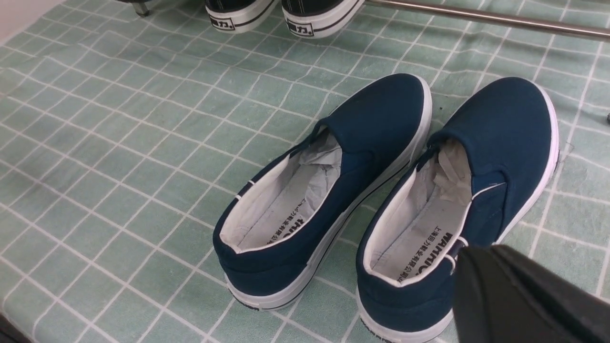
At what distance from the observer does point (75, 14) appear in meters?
0.757

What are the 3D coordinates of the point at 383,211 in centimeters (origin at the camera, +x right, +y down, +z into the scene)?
(5.6, 2.5, 30.6)

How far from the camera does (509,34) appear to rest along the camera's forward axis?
19.31 inches

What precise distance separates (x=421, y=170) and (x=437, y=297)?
0.101 meters

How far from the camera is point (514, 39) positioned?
48.3 cm

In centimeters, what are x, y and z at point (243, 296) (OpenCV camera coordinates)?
(-4.5, 8.9, 31.7)

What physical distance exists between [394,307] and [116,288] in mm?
256

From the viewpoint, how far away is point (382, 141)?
35.5 centimetres

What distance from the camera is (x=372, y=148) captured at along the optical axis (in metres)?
0.352

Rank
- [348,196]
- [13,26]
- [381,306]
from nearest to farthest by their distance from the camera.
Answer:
[381,306] → [348,196] → [13,26]

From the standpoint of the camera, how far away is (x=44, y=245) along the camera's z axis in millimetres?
437

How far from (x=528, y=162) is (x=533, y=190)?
2.2cm

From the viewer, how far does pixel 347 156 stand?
0.342 metres

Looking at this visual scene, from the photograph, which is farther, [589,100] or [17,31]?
[17,31]

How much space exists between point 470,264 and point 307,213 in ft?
0.872

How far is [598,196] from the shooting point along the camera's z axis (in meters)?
0.349

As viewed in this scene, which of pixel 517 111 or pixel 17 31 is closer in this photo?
pixel 517 111

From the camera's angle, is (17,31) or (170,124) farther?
(17,31)

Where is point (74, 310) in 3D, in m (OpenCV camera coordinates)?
(-0.204, 0.119, 0.383)

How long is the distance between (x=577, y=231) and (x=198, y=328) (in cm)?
30.8

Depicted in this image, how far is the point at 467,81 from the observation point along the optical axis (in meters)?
0.460

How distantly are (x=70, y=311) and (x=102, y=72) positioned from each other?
367 millimetres

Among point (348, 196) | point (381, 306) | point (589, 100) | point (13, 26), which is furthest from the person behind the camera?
point (13, 26)
